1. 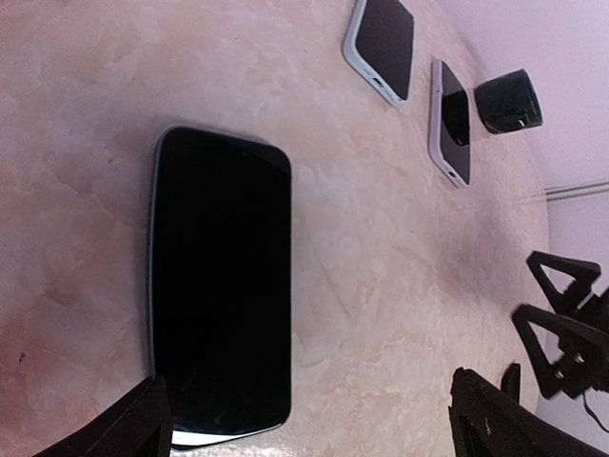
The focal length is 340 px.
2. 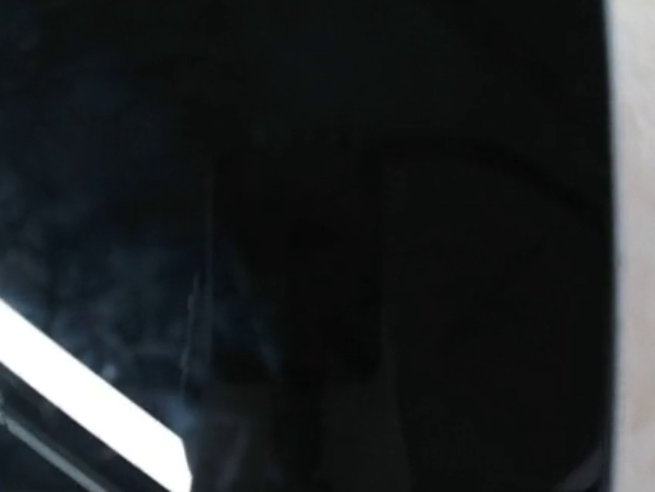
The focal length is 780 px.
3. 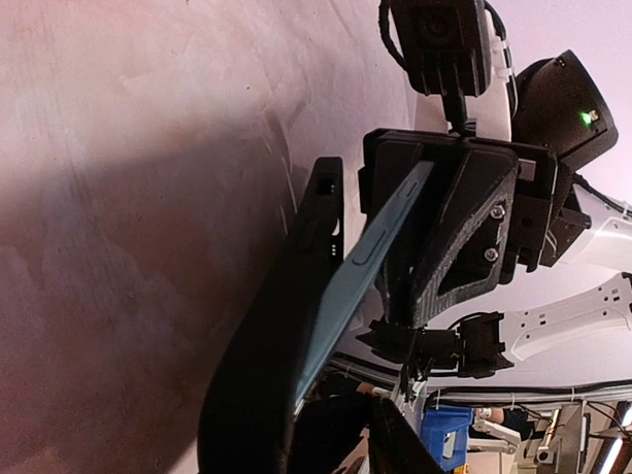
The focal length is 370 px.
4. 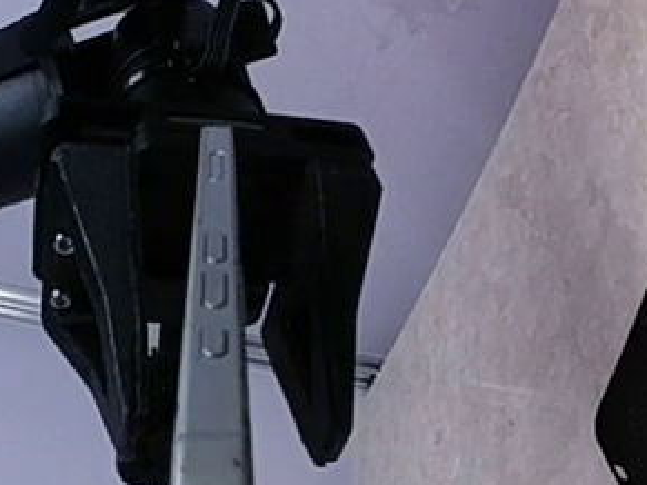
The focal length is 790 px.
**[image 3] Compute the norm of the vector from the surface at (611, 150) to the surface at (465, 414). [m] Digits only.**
0.638

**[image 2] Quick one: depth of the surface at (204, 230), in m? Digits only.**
0.080

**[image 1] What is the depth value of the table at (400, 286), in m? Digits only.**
0.244

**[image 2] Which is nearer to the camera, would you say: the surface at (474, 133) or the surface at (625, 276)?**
surface at (474, 133)

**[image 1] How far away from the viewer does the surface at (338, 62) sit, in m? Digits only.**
0.231

